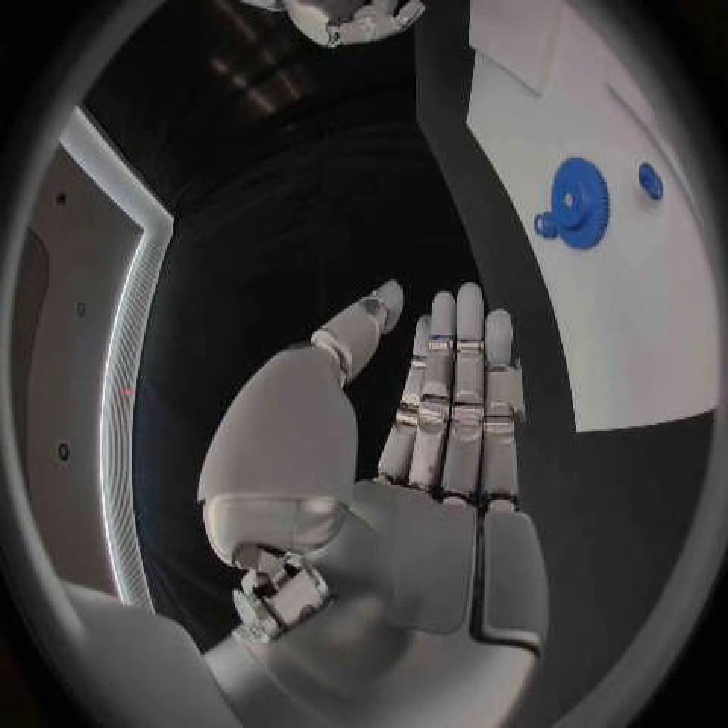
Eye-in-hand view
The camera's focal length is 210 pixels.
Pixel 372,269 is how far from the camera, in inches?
Approximately 26.0 in.
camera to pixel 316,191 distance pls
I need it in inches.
Roughly 30.7 in.
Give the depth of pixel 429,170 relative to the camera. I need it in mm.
I'd estimate 694 mm.
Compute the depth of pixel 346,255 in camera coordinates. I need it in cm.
That's 69.0 cm.
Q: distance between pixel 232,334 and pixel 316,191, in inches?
That's roughly 23.9 in.
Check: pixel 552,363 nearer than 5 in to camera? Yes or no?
no
